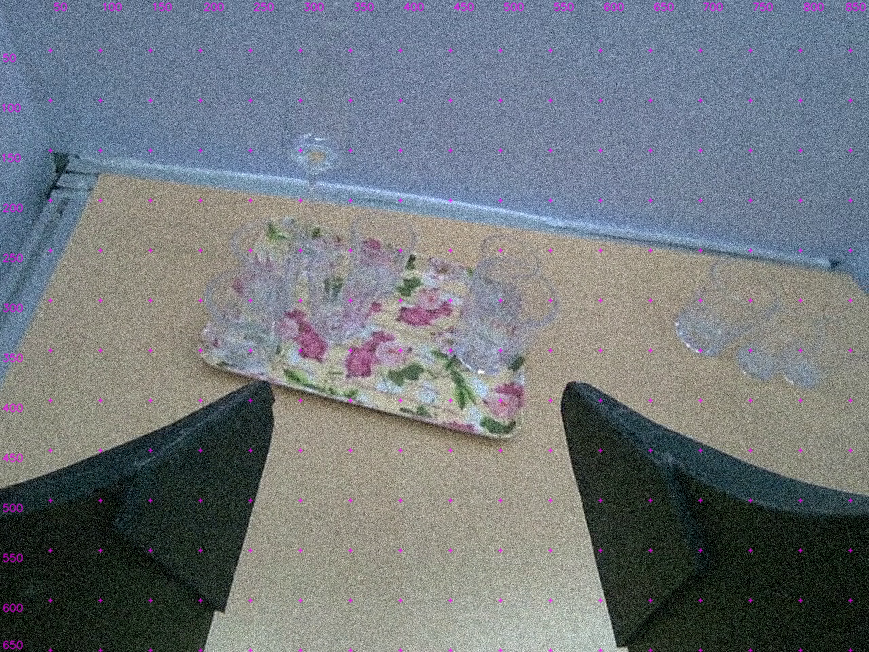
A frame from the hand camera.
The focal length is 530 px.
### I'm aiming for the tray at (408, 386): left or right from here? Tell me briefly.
I'd say left.

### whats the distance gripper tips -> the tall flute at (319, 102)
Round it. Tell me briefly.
The tall flute at (319, 102) is 0.36 m away.

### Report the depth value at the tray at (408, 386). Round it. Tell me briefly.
Its depth is about 0.49 m.

